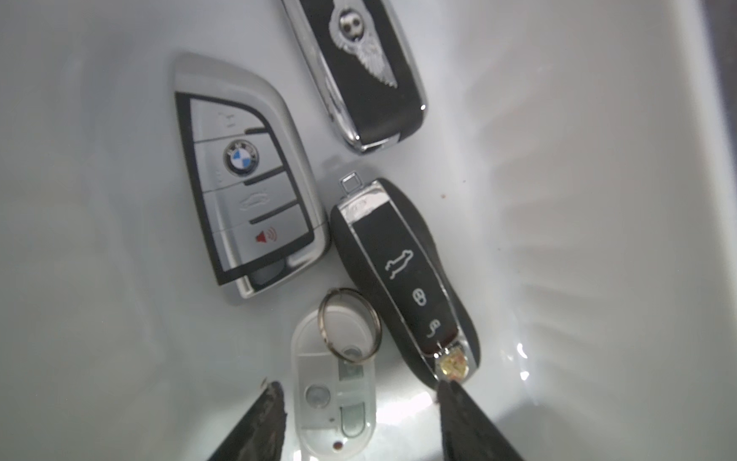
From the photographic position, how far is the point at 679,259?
0.069 m

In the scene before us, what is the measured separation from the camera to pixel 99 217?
0.318 feet

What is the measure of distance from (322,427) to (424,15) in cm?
14.6

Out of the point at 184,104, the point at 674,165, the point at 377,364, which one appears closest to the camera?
the point at 674,165

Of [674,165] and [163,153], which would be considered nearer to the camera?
[674,165]

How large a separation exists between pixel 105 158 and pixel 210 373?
81 millimetres

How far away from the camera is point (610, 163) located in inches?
2.88

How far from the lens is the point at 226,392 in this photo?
0.347 ft

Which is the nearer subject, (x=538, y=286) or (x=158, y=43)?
(x=158, y=43)

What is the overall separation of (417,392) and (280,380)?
5.5 centimetres

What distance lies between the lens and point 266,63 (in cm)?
10.0

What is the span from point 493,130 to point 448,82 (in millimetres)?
25

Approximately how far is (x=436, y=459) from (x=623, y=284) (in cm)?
9.4

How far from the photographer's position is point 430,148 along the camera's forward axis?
4.43 inches

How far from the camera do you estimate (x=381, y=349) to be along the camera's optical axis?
0.112 meters

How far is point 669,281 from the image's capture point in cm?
7.3

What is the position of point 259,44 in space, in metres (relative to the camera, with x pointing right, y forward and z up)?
(-0.039, 0.099, 0.061)

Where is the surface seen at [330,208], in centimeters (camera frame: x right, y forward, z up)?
(-1.4, 10.5, 0.8)

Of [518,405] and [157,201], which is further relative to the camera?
[518,405]

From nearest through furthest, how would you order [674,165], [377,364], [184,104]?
[674,165] < [184,104] < [377,364]

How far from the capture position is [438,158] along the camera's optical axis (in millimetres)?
113

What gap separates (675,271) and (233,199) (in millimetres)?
122

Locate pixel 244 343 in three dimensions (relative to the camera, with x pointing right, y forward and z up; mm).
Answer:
(-47, 106, -40)
